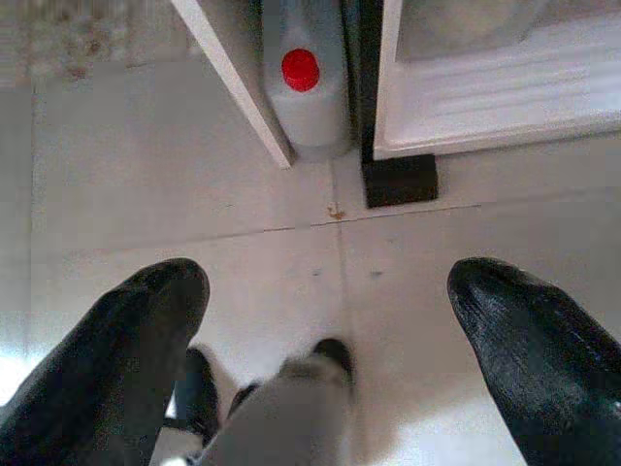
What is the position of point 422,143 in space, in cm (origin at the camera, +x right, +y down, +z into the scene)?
(17.3, -12.9, 59.2)

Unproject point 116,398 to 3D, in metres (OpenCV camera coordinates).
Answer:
(-0.031, 0.027, 0.063)

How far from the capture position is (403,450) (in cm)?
59.6

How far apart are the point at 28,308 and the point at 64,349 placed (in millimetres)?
821

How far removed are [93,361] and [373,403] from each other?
62.4cm

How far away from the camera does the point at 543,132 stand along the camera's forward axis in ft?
1.966

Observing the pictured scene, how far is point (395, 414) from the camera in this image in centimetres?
60.9

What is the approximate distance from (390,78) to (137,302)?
1.308 ft

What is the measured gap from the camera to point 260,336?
0.656 meters

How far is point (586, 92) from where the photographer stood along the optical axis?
569 mm

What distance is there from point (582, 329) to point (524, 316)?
0.010 m

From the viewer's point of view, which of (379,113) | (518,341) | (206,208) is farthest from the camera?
(206,208)

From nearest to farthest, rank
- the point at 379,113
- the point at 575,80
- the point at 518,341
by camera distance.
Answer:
the point at 518,341 < the point at 379,113 < the point at 575,80

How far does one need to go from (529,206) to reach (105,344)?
692 millimetres

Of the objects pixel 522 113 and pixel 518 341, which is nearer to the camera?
pixel 518 341

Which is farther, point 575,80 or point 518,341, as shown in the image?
point 575,80

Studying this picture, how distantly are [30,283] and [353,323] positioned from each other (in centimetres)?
59.9

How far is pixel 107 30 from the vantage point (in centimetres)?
80.3

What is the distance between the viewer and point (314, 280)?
0.660 metres

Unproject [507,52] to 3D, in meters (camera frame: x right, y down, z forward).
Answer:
(0.301, -0.264, 0.586)

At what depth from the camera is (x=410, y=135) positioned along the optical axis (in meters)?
0.593

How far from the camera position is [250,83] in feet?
1.476
